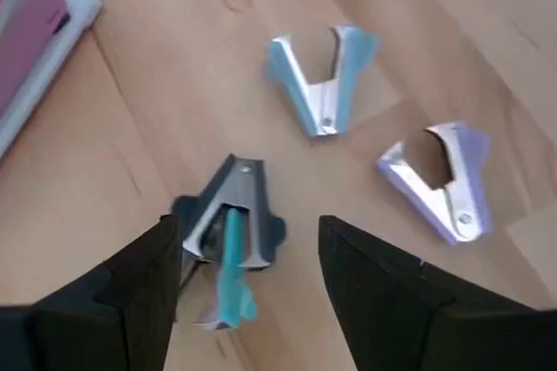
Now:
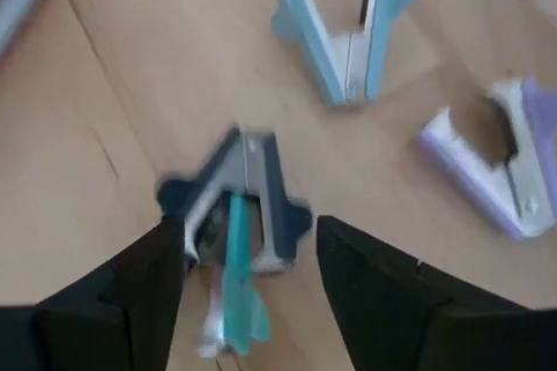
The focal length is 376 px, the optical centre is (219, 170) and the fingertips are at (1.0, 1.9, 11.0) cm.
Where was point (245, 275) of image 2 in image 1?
[236, 270]
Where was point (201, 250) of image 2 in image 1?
[205, 251]
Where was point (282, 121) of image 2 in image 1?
[270, 149]
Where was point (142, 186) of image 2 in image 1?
[159, 201]
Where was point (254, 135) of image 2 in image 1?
[247, 160]
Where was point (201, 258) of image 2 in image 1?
[205, 257]
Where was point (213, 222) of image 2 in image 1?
[213, 230]
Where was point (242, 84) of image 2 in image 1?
[237, 119]
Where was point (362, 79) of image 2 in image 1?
[332, 117]
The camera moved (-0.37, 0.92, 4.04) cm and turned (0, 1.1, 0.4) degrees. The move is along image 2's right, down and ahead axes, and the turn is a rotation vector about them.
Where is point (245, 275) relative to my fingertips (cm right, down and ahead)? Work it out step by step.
In image 1: (236, 270)
Lens distortion: small
With the camera's turn undone = (236, 270) rotated by (0, -1.1, -0.4) degrees = (229, 270)
Disparity in x = 229 - 245 = -16 px
Pixels from centre = 229 - 219 = 10 px
Depth = (focal length · move right - pixels from centre · move ahead) / disparity = (376 · (-0.37) - 10 · 4.04) / (-16) = (-139.12 - 40.4) / (-16) = -179.52 / (-16) = 11.2 cm
Right of the camera = (x - centre x) · depth / focal length = (245 - 219) · 11.2 / 376 = 0.8 cm
Down from the camera = (y - centre y) · depth / focal length = (275 - 170) · 11.2 / 376 = 3.1 cm
From the fingertips = (right, down, depth) - fingertips = (0.8, 3.1, 11.2) - (1.0, 1.9, 11.0) = (-0.2, 1.2, 0.2) cm
Would the fingertips close on that exact spot? maybe
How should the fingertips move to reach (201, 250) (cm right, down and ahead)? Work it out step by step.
In image 1: (205, 251)
Lens distortion: small
With the camera's turn undone = (205, 251) rotated by (0, -1.1, -0.4) degrees = (198, 251)
Disparity in x = 198 - 201 = -3 px, too small to triangulate
Depth by eye ≈ 12.9 cm
Right of the camera = (x - centre x) · depth / focal length = (201 - 219) · 12.9 / 376 = -0.6 cm
Down from the camera = (y - centre y) · depth / focal length = (250 - 170) · 12.9 / 376 = 2.7 cm
From the fingertips = (right, down, depth) - fingertips = (-0.6, 2.7, 12.9) - (1.0, 1.9, 11.0) = (-1.6, 0.8, 1.9) cm
Would the fingertips close on that exact spot? no
